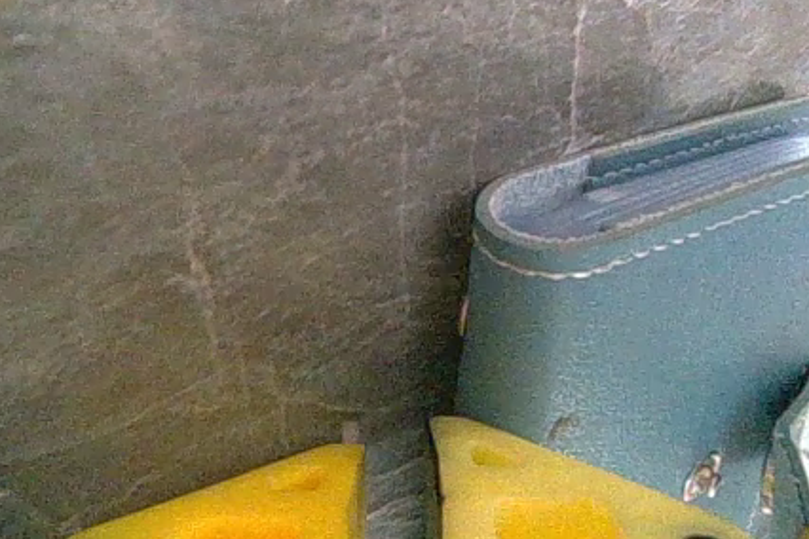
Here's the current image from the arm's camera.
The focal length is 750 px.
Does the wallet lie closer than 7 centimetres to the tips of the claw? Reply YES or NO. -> YES
